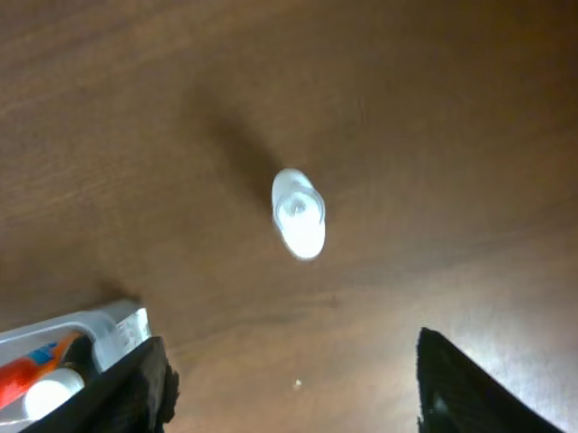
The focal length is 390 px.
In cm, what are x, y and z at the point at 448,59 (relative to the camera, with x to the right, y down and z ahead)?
(14.4, -14.2, 35.6)

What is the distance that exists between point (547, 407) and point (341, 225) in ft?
0.823

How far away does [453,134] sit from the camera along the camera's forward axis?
14.09 inches

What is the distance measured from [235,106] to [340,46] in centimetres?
11.0

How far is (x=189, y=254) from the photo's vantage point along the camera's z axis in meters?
0.362

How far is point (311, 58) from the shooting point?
0.357 m

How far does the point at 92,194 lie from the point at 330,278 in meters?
0.237

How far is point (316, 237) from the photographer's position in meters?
0.259

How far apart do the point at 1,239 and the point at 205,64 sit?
25.8 centimetres

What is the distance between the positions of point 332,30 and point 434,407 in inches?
13.55

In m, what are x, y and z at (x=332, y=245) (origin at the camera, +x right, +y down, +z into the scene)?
(0.040, 0.027, 0.361)

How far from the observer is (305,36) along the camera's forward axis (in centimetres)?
35.7

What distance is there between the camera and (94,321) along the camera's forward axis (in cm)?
27.1

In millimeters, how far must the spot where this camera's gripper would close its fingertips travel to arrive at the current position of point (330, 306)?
275

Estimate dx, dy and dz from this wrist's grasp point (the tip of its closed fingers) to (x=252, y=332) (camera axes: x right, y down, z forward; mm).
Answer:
(-31, 74, 269)

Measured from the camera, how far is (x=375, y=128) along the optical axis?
0.358 m

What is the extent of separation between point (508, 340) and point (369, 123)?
236 millimetres

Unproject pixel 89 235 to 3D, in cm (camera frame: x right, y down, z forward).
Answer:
(-18.9, 1.8, 36.2)

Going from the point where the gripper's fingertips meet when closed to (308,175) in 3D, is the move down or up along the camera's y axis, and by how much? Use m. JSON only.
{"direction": "up", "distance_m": 0.073}

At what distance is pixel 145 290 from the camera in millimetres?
363

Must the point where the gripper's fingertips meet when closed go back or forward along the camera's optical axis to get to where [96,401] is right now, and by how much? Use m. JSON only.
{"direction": "back", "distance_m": 0.033}

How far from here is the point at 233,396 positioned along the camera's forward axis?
1.199 ft
